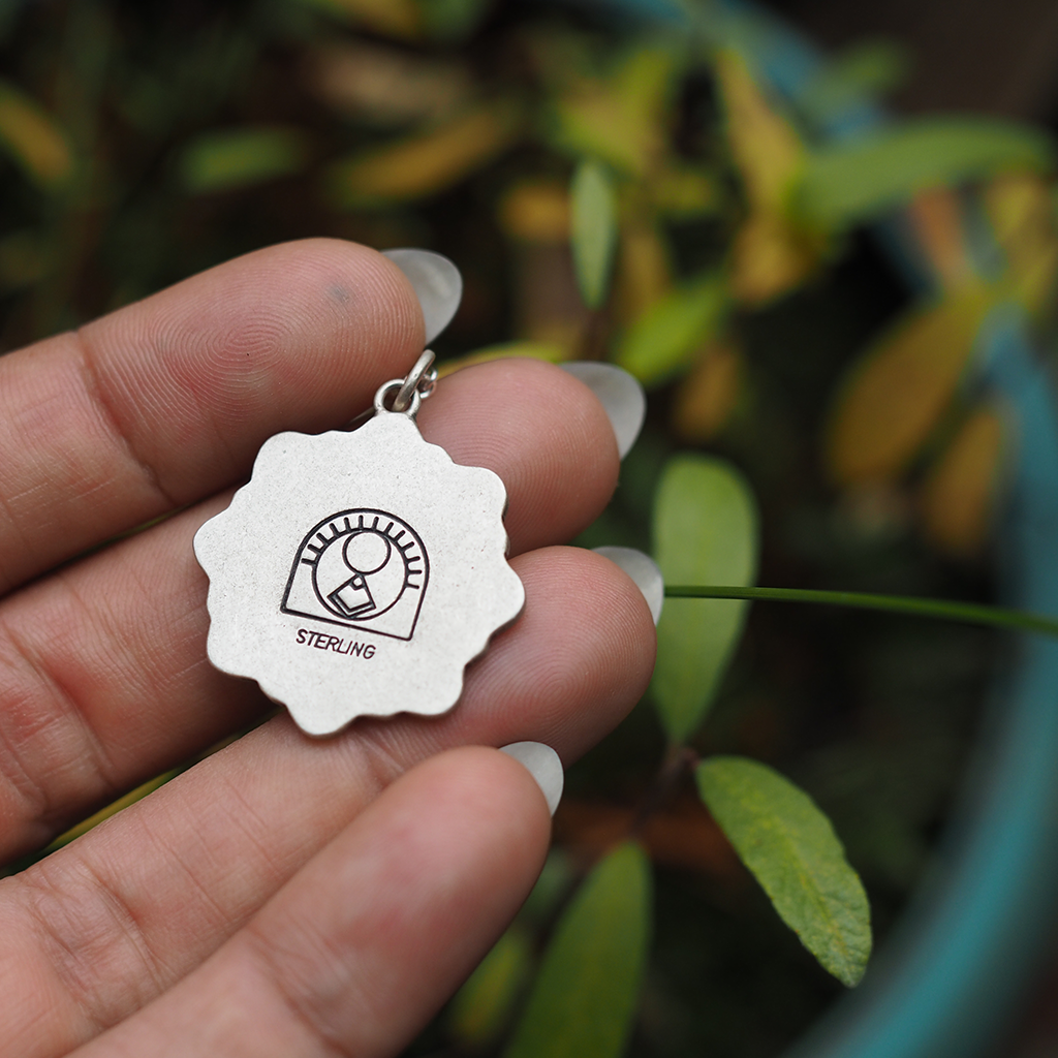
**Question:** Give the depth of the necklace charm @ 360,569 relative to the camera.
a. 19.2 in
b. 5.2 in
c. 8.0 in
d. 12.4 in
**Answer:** b. 5.2 in

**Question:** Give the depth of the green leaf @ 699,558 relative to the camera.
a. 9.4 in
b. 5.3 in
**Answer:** b. 5.3 in

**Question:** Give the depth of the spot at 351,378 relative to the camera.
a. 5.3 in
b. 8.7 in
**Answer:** a. 5.3 in

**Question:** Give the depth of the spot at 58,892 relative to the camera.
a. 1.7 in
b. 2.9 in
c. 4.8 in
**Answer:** c. 4.8 in

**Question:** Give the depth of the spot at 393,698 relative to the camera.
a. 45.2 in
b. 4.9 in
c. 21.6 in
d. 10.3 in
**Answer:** b. 4.9 in

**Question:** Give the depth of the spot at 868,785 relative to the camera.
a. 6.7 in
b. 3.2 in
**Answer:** a. 6.7 in

